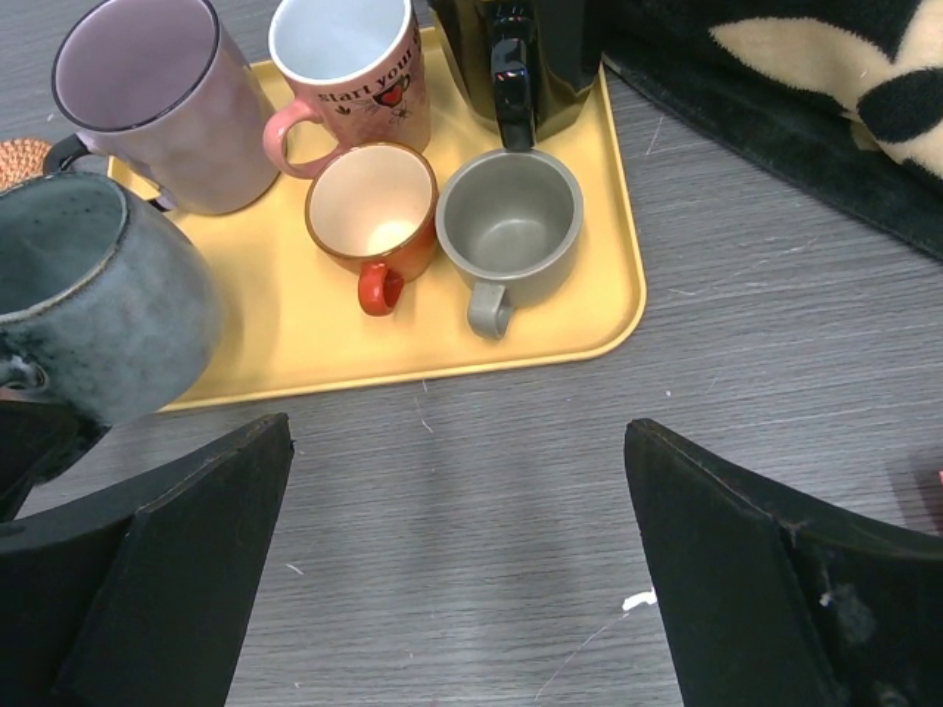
**Question:** Suppose a caption reads 'the tiny grey cup at (509, 214) appears on the right side of the pink cup at (348, 58)'. Is the caption correct?
1: no
2: yes
**Answer:** 2

**Question:** Turn this photo 90° to the right: does the pink cup at (348, 58) end up above or below the tiny grey cup at (509, 214)?
1: below
2: above
**Answer:** 2

